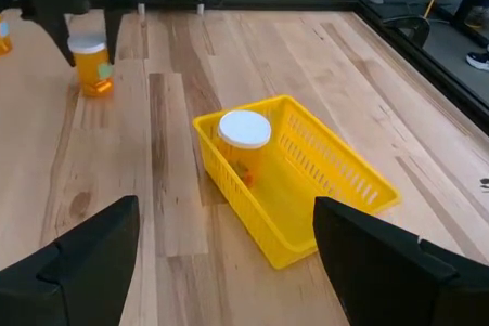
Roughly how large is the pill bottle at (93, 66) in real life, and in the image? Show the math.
True size ≈ 7.3 cm
Edge pixels: (85, 34), (100, 95)
Apparent size = sqrt((100 - 85)^2 + (95 - 34)^2) = 63 px
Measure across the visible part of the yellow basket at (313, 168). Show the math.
True size ≈ 11.5 cm
Edge pixels: (230, 206), (334, 134)
Apparent size = sqrt((334 - 230)^2 + (206 - 134)^2) = 126 px
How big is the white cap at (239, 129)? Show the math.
True size ≈ 4.4 cm
Edge pixels: (219, 129), (270, 129)
Apparent size = 270 - 219 = 51 px
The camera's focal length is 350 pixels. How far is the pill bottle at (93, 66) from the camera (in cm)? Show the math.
Depth = focal length * true size / apparent size = 350 * 7.3 / 63 = 40.6 cm
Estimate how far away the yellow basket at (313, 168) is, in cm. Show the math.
Depth = focal length * true size / apparent size = 350 * 11.5 / 126 = 31.9 cm
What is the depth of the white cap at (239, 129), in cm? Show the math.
Depth = focal length * true size / apparent size = 350 * 4.4 / 51 = 30.2 cm
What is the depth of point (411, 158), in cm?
38.9
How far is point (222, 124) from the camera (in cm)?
30.3
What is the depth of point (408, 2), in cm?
312.9
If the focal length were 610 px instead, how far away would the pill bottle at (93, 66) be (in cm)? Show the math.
Depth = focal length * true size / apparent size = 610 * 7.3 / 63 = 70.7 cm
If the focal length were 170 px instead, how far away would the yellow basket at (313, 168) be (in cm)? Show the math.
Depth = focal length * true size / apparent size = 170 * 11.5 / 126 = 15.5 cm
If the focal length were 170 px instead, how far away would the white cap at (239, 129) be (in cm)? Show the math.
Depth = focal length * true size / apparent size = 170 * 4.4 / 51 = 14.7 cm
